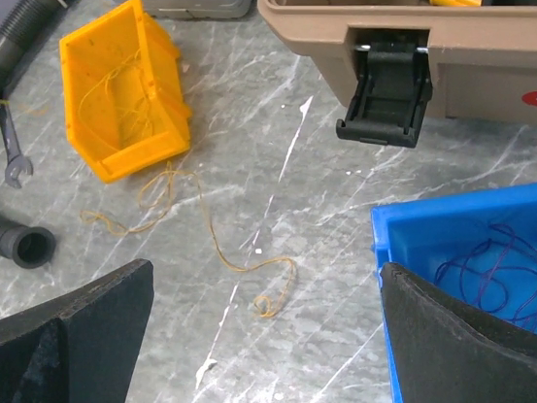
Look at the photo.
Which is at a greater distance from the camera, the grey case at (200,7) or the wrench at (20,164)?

The wrench

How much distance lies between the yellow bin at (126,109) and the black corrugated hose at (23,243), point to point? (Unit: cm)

Approx. 21.1 cm

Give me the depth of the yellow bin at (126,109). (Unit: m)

Approx. 0.546 m

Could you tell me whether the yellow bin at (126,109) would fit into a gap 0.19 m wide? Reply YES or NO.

YES

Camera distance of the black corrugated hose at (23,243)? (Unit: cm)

Approx. 51.9 cm

